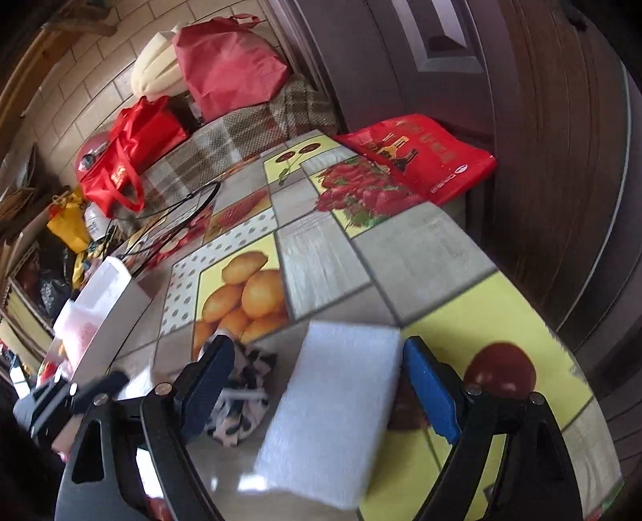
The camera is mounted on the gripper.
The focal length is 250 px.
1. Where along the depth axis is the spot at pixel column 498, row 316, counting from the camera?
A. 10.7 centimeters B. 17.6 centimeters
A.
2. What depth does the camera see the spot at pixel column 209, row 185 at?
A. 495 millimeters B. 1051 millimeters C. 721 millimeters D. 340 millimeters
A.
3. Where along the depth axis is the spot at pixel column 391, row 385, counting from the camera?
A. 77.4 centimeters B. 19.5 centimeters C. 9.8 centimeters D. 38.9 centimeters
C.
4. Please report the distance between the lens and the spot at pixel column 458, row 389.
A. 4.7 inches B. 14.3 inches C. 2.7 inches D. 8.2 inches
C.
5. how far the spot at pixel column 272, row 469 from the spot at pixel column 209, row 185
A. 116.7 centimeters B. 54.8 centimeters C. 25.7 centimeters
B.
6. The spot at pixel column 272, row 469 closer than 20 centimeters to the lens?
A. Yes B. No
A.
